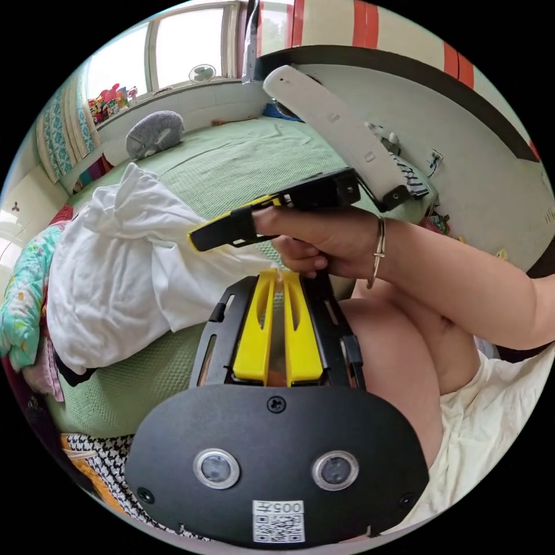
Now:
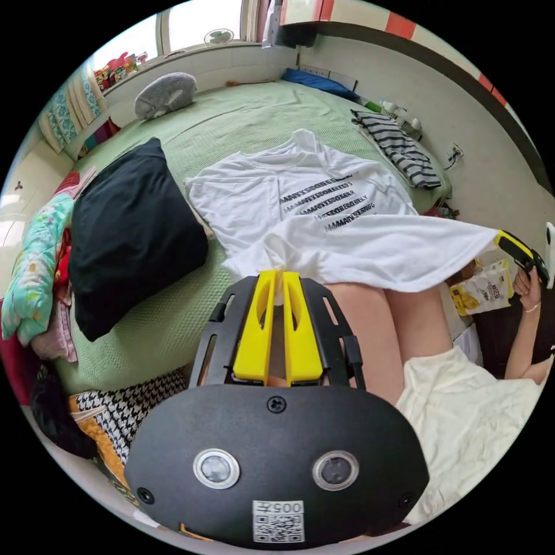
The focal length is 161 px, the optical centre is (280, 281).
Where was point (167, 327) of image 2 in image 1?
[152, 379]
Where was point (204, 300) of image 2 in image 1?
[191, 350]
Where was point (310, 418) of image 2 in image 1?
on the gripper
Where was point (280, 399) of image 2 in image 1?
on the gripper
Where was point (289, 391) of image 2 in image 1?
on the gripper
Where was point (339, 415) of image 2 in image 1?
on the gripper
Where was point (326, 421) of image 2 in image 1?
on the gripper
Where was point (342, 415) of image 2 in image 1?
on the gripper
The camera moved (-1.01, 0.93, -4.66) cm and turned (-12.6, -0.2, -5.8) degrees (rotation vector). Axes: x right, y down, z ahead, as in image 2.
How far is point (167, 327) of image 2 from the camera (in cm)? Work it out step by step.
Same point in image 1: (152, 379)
Lens distortion: too large to triangulate
Estimated depth ≈ 29.1 cm
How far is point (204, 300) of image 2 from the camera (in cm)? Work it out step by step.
Same point in image 1: (191, 350)
Lens distortion: too large to triangulate
Estimated depth ≈ 31.7 cm
